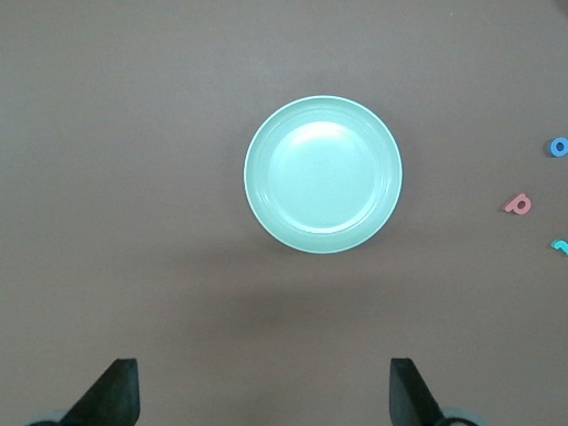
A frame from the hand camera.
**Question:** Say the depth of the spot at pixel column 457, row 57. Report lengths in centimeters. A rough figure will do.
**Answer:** 53

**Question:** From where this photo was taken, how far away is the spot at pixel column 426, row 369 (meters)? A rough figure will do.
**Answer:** 0.60

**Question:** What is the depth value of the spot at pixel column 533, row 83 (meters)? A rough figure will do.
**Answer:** 0.54

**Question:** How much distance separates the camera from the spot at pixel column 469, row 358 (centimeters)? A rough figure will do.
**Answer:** 59

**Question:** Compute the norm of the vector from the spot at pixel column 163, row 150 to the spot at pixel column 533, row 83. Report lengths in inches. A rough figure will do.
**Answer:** 19

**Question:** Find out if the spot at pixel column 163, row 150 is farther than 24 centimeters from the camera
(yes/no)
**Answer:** Yes

